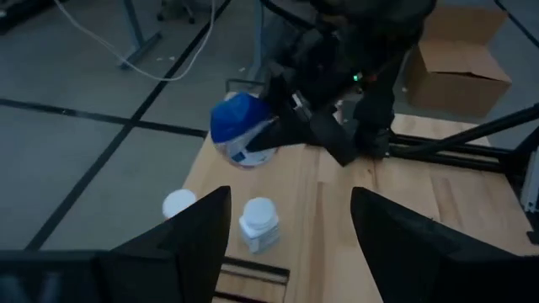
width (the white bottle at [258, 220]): 49 mm
